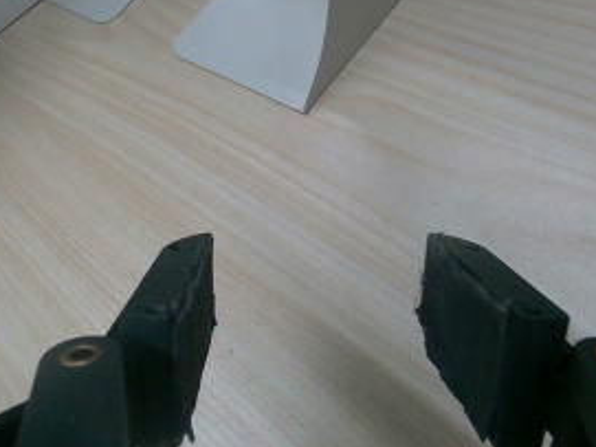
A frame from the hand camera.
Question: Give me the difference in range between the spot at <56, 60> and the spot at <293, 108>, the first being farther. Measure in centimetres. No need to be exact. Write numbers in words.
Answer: five centimetres

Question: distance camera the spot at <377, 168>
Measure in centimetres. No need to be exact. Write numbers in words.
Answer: seventeen centimetres

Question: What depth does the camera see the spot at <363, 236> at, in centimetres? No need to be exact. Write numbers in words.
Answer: sixteen centimetres

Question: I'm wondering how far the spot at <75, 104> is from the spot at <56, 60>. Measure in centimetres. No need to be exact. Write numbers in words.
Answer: four centimetres

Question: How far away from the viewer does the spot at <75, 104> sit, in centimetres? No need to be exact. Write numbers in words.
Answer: twenty-two centimetres

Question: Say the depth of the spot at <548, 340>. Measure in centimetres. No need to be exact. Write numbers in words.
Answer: seven centimetres

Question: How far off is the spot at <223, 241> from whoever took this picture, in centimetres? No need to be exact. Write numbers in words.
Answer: seventeen centimetres

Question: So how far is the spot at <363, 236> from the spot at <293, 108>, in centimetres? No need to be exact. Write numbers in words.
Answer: six centimetres

